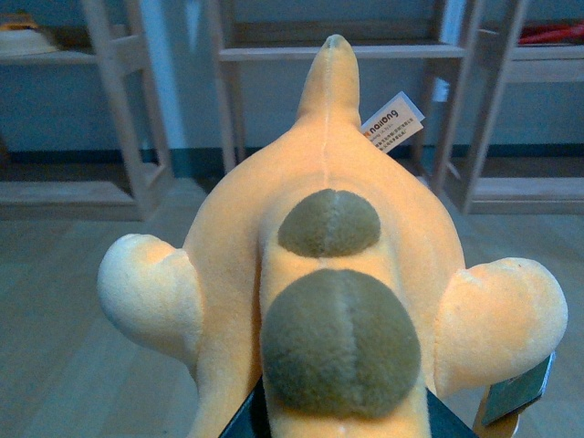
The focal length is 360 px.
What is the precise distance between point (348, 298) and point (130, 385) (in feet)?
2.52

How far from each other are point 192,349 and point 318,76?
0.378 feet

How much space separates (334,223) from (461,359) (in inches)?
3.11

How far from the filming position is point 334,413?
0.188 ft

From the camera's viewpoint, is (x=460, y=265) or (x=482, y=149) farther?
(x=482, y=149)

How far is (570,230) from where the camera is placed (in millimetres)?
1072

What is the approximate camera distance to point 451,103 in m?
1.10

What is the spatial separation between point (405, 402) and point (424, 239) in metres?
0.07

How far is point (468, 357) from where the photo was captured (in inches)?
4.53

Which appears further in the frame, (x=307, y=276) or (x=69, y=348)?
(x=69, y=348)

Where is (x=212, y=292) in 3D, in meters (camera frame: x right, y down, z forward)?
(-0.026, 0.022, 0.117)

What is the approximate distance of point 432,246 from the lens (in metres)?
0.12

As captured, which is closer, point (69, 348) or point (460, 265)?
point (460, 265)

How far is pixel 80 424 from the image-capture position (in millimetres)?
633

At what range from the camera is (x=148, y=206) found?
3.902ft

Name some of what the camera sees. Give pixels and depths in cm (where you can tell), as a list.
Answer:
- orange-yellow plush animal (328, 155): 12.0 cm
- white tag (395, 126)

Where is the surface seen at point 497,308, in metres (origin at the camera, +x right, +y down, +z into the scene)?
(0.067, 0.028, 0.118)

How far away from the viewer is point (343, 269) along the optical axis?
0.07m
